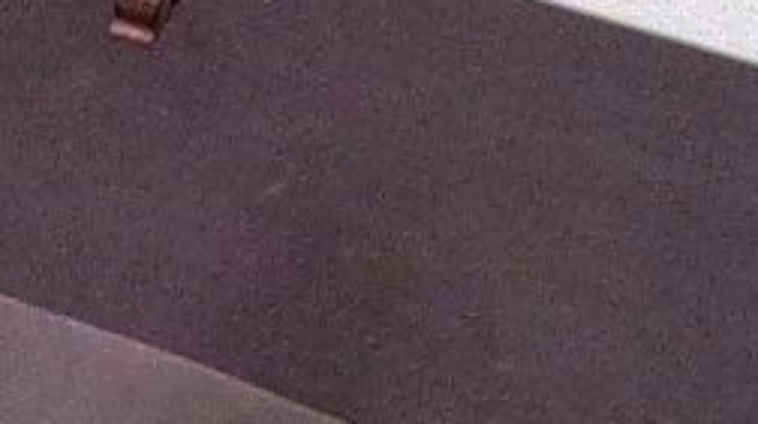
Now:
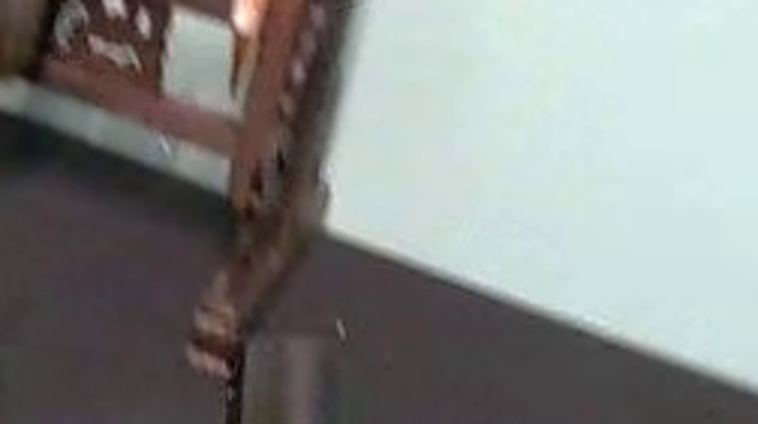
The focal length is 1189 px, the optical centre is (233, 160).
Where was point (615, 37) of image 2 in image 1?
out of view
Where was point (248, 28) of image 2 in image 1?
out of view
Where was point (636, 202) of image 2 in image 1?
out of view
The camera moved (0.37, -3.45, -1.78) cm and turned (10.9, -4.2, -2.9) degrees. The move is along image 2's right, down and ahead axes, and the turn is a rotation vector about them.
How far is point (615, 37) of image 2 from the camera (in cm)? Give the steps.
Same point in image 1: out of view, so can't triangulate
Depth ≈ 38.0 cm
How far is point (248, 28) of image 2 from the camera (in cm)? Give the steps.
Same point in image 1: out of view, so can't triangulate
Depth ≈ 35.9 cm
